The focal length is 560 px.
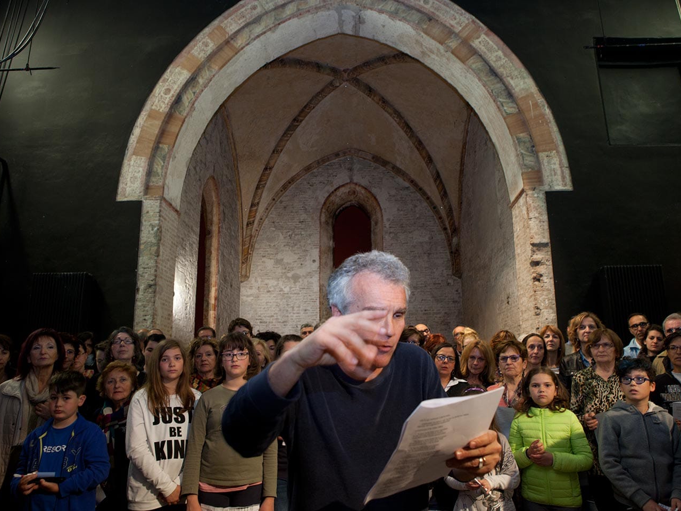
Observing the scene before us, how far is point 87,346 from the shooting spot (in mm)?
6476

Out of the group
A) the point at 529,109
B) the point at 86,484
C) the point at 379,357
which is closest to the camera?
the point at 379,357

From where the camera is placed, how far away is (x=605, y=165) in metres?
8.02

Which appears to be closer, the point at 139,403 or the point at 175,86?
the point at 139,403

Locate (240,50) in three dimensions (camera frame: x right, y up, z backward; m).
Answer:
(-1.55, 3.16, -8.60)

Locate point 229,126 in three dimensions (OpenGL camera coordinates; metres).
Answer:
(-2.52, 2.93, -12.70)

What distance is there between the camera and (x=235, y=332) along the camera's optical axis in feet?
12.3

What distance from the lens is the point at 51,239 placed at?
26.5 ft

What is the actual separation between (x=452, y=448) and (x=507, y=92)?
25.4 ft

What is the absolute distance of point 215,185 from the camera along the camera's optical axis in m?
11.9

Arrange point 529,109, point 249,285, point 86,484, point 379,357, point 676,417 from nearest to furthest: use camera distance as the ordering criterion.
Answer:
1. point 379,357
2. point 86,484
3. point 676,417
4. point 529,109
5. point 249,285

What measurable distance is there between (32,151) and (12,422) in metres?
5.76

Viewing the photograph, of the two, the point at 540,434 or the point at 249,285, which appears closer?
the point at 540,434

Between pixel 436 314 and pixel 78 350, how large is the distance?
1100 centimetres

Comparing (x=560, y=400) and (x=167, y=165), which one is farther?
(x=167, y=165)

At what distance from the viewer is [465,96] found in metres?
9.10

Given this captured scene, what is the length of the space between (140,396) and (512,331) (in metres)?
6.91

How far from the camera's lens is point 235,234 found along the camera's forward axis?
14513 mm

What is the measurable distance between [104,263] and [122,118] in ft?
7.30

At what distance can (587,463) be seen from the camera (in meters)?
3.42

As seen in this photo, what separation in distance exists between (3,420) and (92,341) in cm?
305

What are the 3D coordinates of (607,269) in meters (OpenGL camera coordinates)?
(3.59, -0.19, -7.41)

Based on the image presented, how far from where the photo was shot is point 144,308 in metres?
7.69
